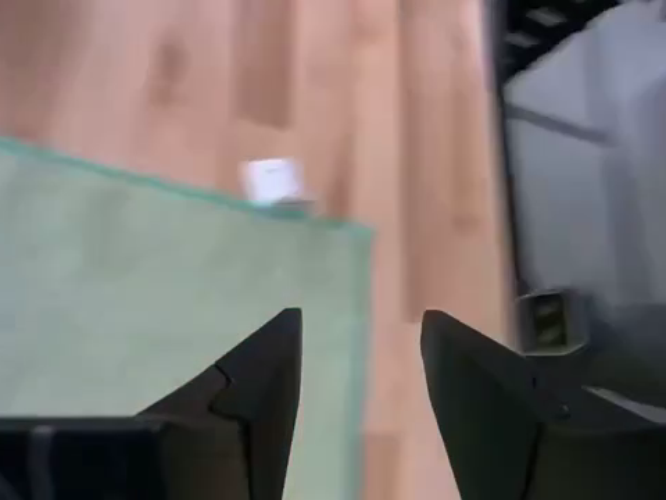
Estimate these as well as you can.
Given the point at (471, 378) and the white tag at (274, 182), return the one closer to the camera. The point at (471, 378).
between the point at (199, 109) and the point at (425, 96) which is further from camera The point at (425, 96).
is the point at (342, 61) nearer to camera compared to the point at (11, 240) No.
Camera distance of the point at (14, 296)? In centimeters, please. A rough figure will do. About 21 centimetres.
